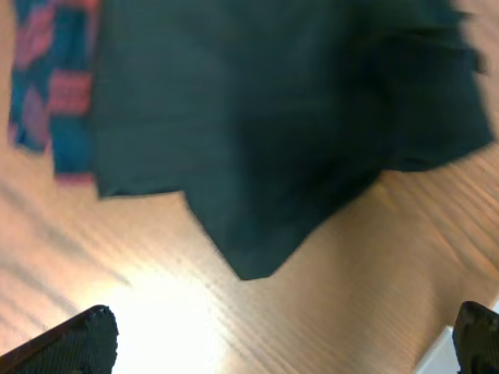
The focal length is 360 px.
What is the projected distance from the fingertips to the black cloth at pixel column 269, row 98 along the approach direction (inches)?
roughly 7.1 in
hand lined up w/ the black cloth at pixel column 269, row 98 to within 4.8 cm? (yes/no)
yes
